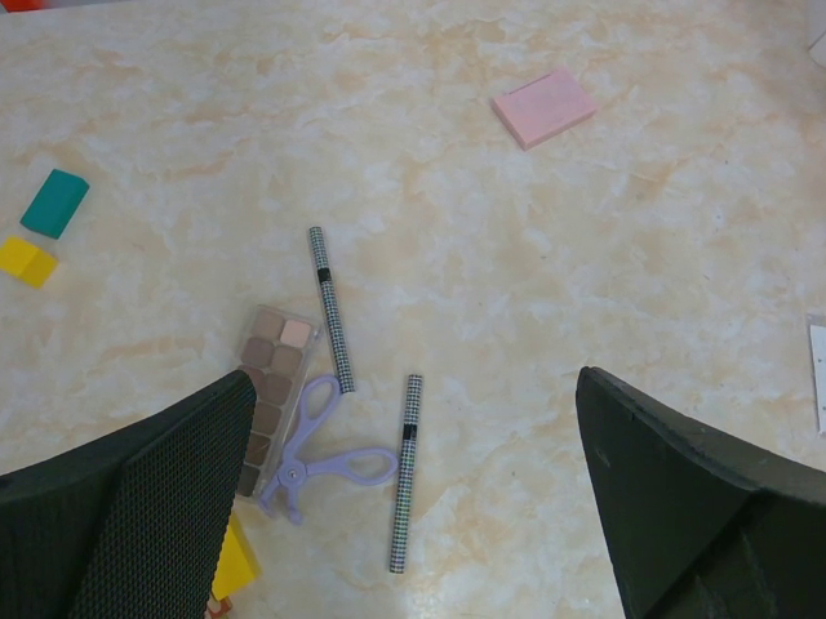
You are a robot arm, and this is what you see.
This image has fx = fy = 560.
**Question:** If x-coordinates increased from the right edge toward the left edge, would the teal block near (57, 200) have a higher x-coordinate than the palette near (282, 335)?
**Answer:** Yes

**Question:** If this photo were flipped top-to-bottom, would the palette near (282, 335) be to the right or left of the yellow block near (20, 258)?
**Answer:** Right

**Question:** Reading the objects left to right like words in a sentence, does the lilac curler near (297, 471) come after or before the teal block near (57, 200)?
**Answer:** After

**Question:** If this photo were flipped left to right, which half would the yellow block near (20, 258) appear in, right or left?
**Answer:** Right

